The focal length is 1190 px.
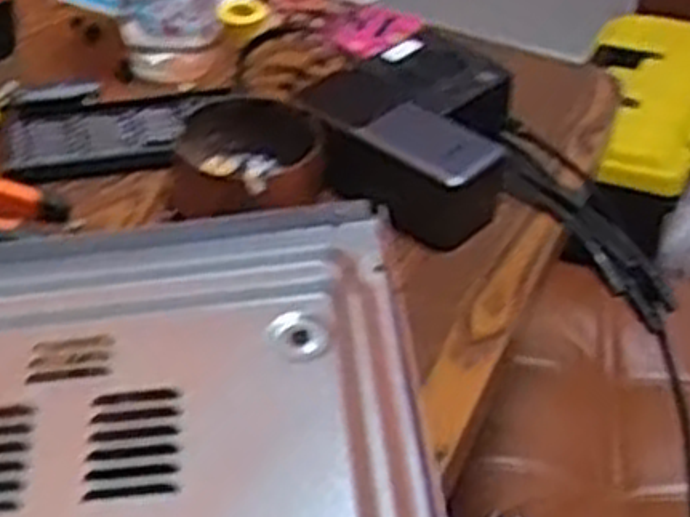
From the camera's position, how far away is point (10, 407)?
496 millimetres

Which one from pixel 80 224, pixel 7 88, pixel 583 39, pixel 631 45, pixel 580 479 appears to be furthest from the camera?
pixel 583 39

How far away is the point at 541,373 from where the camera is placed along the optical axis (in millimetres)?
1013

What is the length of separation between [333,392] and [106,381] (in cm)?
9.7

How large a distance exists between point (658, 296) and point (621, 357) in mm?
370

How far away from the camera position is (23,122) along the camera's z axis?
73.4cm

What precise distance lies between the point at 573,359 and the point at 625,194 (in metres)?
0.154

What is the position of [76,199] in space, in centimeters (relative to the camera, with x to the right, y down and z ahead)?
(-15.8, -3.5, 69.4)

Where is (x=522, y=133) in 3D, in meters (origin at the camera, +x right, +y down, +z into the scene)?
(0.112, -0.079, 0.745)

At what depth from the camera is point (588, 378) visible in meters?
1.010

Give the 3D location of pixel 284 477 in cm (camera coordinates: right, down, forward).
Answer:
(-2.4, 8.5, 46.5)

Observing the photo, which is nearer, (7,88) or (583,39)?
(7,88)

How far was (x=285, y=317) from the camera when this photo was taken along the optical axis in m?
0.520

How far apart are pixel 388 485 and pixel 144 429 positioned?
4.06 inches

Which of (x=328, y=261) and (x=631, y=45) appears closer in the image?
(x=328, y=261)

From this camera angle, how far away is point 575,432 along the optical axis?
3.231 ft

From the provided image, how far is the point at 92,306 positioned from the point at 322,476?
0.487 ft

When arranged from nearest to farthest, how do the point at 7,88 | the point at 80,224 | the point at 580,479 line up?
1. the point at 80,224
2. the point at 7,88
3. the point at 580,479

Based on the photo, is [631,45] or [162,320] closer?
[162,320]

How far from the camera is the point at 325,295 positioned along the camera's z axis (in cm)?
53.6

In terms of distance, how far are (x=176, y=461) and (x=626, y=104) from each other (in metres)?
0.746

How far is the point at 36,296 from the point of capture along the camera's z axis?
550mm

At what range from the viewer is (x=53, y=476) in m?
0.465
